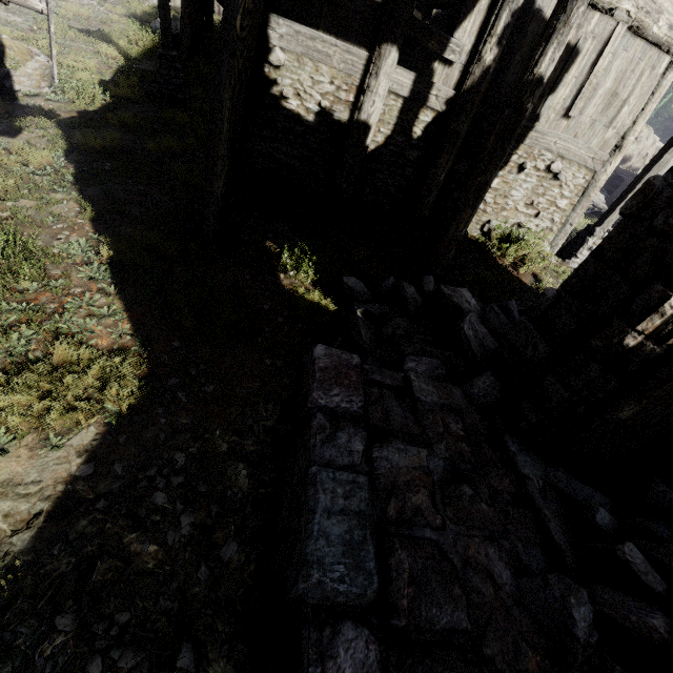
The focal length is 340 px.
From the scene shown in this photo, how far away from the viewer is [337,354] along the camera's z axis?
3686mm

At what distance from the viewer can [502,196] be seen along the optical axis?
908 cm

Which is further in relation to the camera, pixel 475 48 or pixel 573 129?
pixel 573 129

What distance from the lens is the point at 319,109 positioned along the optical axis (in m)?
6.98

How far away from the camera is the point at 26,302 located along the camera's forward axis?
4.25 meters

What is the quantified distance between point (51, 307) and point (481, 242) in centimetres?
925

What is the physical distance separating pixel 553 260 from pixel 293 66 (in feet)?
29.3

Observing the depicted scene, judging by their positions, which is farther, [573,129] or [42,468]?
[573,129]

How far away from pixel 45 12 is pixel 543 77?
1201cm

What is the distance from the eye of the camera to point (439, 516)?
2717 millimetres

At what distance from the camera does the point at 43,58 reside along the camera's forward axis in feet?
29.5

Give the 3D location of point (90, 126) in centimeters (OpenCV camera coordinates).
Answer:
(-606, -518, 830)

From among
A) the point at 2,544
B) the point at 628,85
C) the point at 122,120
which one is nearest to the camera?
the point at 2,544

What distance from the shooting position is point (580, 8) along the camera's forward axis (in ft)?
16.2

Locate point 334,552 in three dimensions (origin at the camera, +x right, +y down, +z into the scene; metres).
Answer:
(-0.01, 1.37, 2.14)

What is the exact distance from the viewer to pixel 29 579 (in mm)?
2521

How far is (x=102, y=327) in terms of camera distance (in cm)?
430

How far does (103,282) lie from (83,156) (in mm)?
4647

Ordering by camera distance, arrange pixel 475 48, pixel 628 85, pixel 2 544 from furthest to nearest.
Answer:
pixel 628 85
pixel 475 48
pixel 2 544

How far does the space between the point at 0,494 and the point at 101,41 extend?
55.4 feet

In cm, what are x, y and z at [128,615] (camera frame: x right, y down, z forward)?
(-155, 208, 251)

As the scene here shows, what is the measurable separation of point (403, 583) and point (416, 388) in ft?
6.43

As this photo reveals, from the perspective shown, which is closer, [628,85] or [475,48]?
[475,48]
